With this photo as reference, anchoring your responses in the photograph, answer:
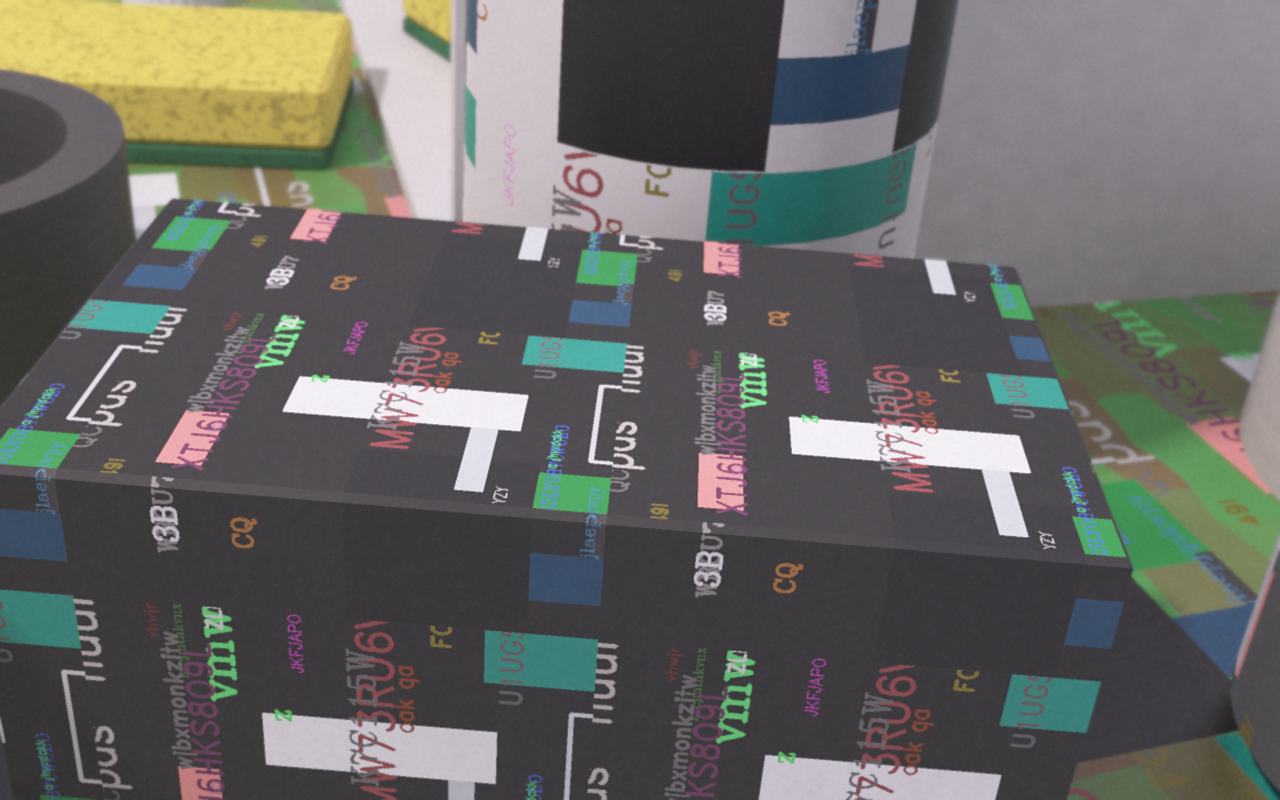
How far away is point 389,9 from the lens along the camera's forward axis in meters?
0.560

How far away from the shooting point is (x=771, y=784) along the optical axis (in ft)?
0.583

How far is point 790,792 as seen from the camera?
17.8cm

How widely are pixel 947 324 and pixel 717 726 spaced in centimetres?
6.6

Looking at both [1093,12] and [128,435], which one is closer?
[128,435]

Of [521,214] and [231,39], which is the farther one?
[231,39]

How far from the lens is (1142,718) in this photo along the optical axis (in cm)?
25.5

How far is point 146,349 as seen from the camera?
7.24 inches

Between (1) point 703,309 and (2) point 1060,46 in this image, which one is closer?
(1) point 703,309

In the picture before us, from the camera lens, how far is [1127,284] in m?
0.394

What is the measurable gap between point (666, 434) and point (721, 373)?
17mm

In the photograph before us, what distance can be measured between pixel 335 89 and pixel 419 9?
8.9cm

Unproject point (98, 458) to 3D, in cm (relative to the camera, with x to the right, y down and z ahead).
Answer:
(-5.9, 0.6, 16.3)

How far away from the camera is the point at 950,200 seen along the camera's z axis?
0.367 metres

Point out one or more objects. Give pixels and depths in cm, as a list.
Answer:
- sponge (197,76): 42.2 cm

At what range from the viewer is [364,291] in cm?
20.1

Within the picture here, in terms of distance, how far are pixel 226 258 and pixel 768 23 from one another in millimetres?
89

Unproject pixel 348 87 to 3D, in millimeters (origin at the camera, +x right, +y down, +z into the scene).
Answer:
(-93, -100, 482)
